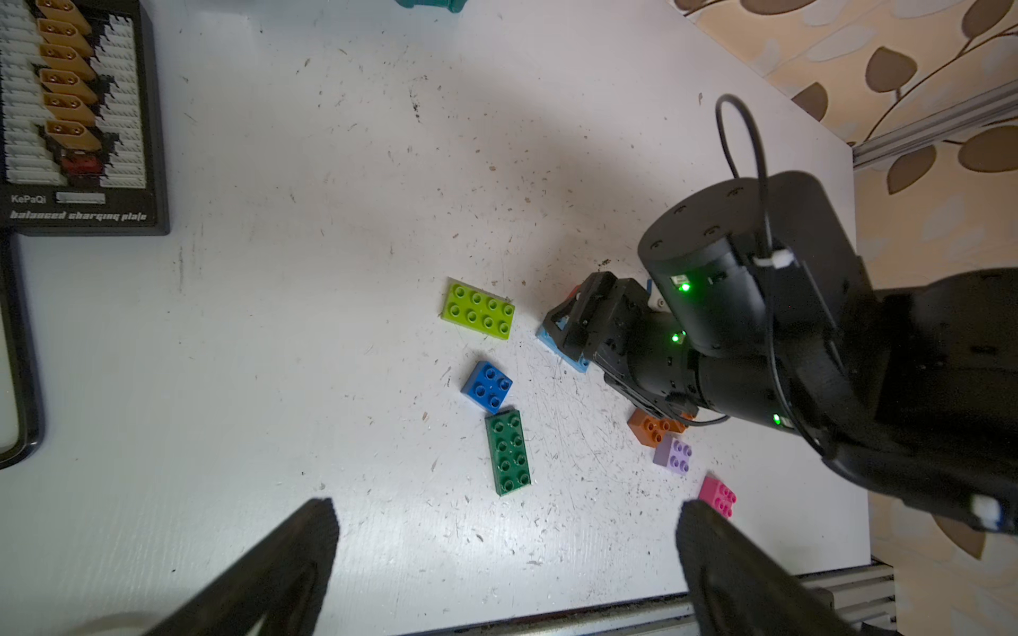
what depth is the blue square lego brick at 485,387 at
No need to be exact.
30 centimeters

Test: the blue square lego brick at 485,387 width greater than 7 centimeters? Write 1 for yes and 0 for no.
0

